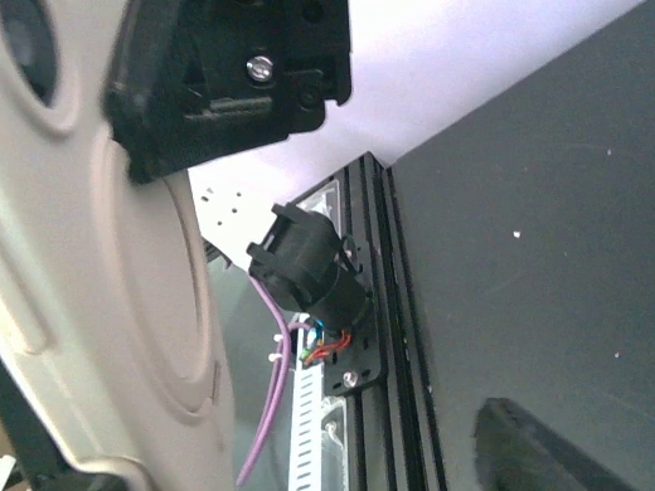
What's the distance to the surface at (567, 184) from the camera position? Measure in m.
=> roughly 0.478 meters
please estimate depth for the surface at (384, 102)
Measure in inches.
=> roughly 28.7 inches
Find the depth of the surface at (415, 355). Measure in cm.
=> roughly 46.8 centimeters
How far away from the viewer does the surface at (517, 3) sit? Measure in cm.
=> roughly 63.7 centimeters
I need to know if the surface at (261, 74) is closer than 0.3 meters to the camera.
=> yes
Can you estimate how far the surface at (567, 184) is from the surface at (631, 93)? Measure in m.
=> roughly 0.120 meters
